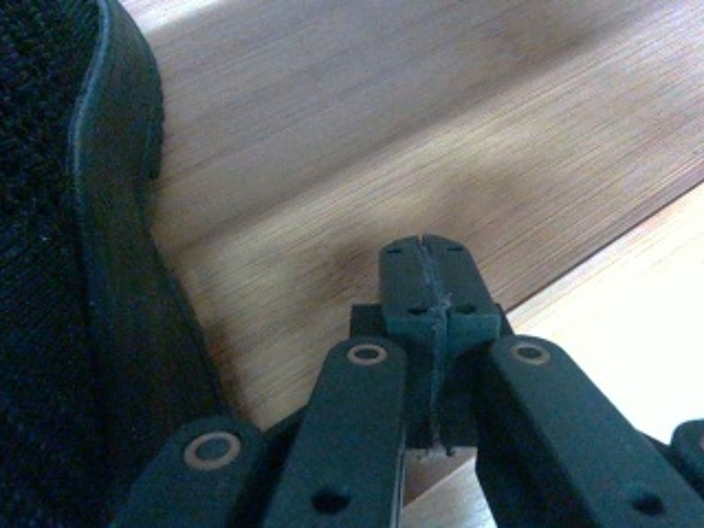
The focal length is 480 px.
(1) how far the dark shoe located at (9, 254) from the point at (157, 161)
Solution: About 0.066 m, straight-line.
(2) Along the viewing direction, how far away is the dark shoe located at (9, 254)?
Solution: 0.087 m.
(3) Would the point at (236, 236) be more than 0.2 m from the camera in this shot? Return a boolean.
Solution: False
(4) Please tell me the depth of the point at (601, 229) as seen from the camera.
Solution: Roughly 0.122 m.
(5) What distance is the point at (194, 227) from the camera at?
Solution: 0.135 m or so.
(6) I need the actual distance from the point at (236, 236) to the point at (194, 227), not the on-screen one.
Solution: Just about 0.013 m.
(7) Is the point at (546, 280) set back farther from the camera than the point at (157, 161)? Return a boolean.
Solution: False
